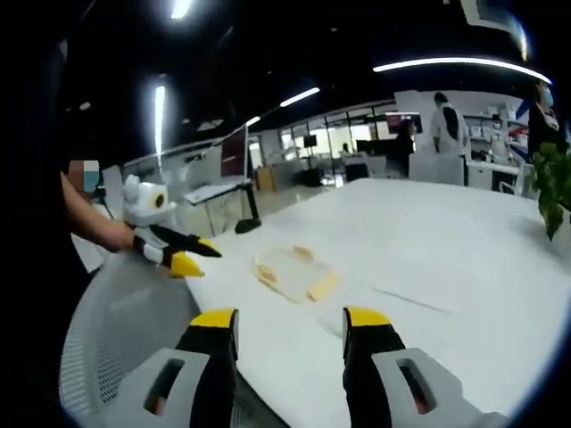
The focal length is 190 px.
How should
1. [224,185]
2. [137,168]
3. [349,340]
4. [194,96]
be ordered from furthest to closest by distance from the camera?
1. [137,168]
2. [194,96]
3. [224,185]
4. [349,340]

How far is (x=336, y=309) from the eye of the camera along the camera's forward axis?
0.262m

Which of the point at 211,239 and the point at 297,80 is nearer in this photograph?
the point at 211,239

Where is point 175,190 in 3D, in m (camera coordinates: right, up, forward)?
(-3.158, 0.817, 4.542)

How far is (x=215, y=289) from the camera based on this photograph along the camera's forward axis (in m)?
0.355

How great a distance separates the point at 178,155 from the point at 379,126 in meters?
5.713

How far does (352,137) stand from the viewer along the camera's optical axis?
188.40 inches

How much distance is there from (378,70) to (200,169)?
502.5 cm

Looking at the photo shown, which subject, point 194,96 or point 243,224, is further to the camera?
point 194,96

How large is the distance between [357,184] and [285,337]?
104.2 centimetres

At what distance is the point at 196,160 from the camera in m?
4.554

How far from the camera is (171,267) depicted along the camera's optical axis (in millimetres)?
222

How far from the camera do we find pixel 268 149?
17.426ft

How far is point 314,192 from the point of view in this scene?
4.330m

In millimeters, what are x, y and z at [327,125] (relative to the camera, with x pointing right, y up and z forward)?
(1111, 2704, 4859)

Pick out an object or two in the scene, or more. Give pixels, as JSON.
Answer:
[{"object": "white table", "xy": [464, 241]}, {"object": "clear food container", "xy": [291, 270]}, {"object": "mesh chair", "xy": [116, 321]}]

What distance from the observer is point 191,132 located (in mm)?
4263

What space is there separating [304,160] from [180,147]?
3.592 m
